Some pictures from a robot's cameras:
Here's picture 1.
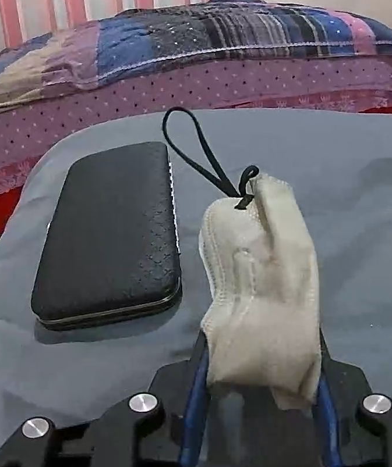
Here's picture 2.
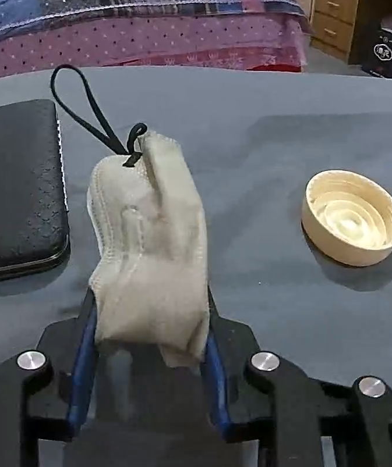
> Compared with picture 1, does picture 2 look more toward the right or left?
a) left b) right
b
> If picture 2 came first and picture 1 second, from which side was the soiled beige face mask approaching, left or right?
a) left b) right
a
